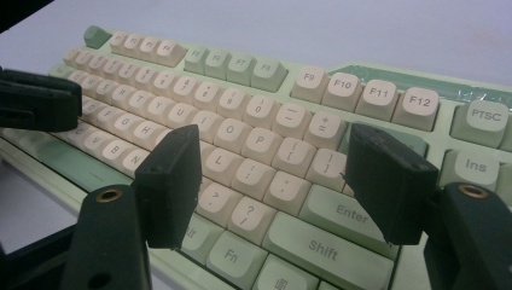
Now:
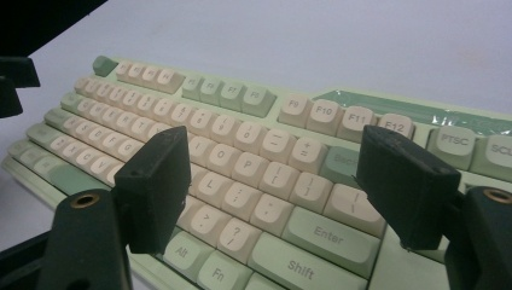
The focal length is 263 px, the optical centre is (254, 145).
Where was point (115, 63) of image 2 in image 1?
[108, 34]
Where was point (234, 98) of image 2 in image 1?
[243, 71]
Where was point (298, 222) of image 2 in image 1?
[318, 201]
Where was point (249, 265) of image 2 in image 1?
[263, 245]
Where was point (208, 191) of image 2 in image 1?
[216, 168]
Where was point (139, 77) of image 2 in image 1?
[136, 49]
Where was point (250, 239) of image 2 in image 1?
[265, 219]
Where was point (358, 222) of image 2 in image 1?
hidden
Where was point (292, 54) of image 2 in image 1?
[299, 32]
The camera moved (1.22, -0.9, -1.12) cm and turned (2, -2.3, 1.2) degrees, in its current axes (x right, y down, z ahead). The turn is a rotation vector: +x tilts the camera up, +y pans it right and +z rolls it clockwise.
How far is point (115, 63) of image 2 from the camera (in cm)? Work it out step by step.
Match in image 1: (108, 34)
Lens distortion: small
Corrected for the turn = (108, 34) rotated by (-2, 2.3, -1.2) degrees = (121, 50)
Shift in y = 50 - 63 = -13 px
Pixels from centre = 50 - 145 = -95 px
Depth = (focal length · move down - pixels from centre · move ahead) / shift = (263 · (-0.9) - (-95) · (-1.12)) / (-13) = (-236.7 - 106.4) / (-13) = -343.1 / (-13) = 26.4 cm
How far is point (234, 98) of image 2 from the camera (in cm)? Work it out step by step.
Match in image 1: (243, 71)
Lens distortion: small
Corrected for the turn = (243, 71) rotated by (-2, 2.3, -1.2) degrees = (252, 81)
Shift in x = 252 - 234 = 18 px
Pixels from centre = 252 - 254 = -2 px
Depth = (focal length · move right - pixels from centre · move ahead) / shift = (263 · 1.22 - (-2) · (-1.12)) / 18 = (320.86 - 2.24) / 18 = 318.62 / 18 = 17.7 cm
